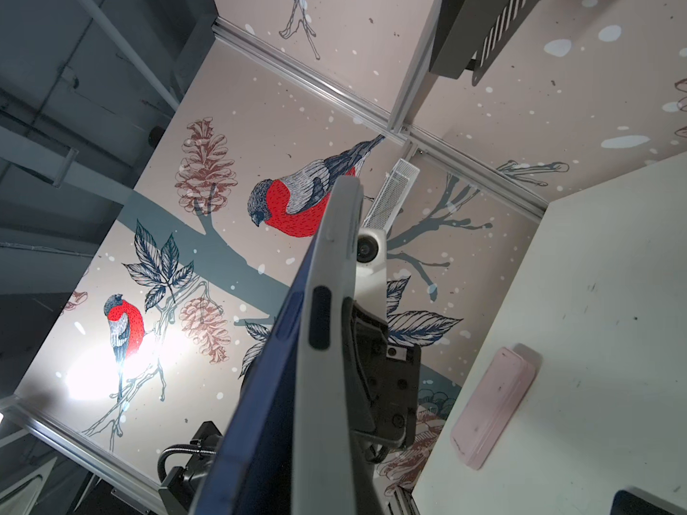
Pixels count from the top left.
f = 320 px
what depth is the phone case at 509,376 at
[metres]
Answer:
about 0.558 m
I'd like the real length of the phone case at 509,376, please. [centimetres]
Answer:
about 20.1 cm
